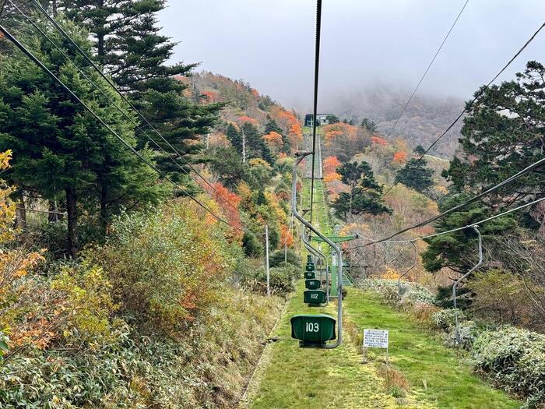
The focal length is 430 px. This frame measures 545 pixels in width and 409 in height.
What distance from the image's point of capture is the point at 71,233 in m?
12.1

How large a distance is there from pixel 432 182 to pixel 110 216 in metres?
52.3

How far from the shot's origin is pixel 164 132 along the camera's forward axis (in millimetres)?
21844

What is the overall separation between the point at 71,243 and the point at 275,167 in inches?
2158

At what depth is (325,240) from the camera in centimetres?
872

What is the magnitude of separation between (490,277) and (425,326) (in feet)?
17.6

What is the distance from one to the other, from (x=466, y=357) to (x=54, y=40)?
16.9 metres

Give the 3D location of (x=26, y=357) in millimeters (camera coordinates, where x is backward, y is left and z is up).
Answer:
(-6066, 3459, -2160)

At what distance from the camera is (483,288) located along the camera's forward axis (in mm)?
16266

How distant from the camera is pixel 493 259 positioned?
18500mm

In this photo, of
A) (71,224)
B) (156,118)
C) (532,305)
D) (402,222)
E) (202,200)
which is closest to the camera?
(71,224)

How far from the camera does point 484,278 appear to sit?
54.1ft

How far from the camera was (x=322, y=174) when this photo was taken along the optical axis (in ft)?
262

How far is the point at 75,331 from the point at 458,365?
12441 mm

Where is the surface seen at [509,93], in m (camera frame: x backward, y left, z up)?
(-20.38, -11.21, 5.27)

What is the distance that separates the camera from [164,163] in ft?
71.9

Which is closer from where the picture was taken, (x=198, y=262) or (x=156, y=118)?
(x=198, y=262)

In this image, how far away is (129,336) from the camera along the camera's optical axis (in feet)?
31.1

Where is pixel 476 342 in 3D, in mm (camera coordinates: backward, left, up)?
(-15219, -7220, -4868)

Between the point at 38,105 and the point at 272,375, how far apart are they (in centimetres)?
1027

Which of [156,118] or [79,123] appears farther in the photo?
[156,118]

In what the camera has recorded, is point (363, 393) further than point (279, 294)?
No

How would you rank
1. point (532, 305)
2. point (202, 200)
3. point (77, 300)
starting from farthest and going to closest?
1. point (202, 200)
2. point (532, 305)
3. point (77, 300)
